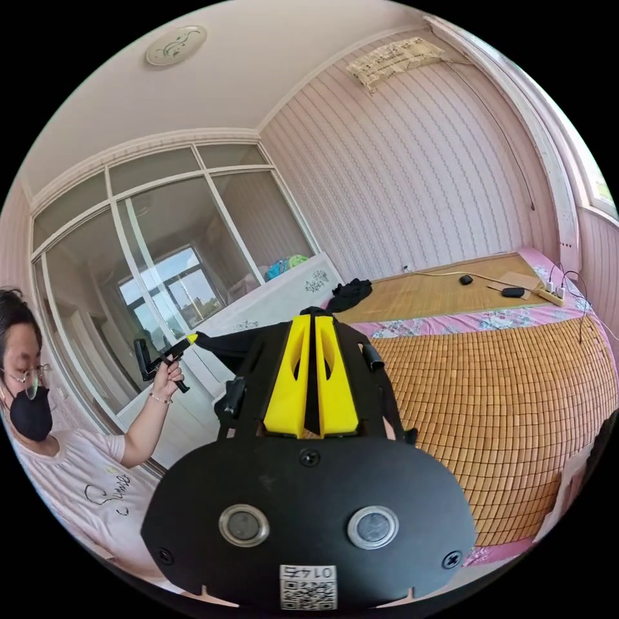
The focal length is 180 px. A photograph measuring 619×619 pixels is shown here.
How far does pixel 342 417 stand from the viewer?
60mm

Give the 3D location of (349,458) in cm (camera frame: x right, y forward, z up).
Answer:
(1.1, 4.3, -4.2)

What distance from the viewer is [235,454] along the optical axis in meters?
0.043

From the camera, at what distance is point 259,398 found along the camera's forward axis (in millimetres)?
66

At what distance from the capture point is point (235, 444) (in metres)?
0.046

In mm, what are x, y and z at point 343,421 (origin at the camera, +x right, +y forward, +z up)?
(12, 59, -38)

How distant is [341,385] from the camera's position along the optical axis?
71mm

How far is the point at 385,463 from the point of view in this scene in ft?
0.131

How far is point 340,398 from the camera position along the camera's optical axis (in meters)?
0.066

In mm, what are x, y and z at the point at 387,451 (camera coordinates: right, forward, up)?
(23, 43, -41)

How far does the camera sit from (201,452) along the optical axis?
0.138 ft

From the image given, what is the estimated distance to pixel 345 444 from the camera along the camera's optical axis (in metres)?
0.047
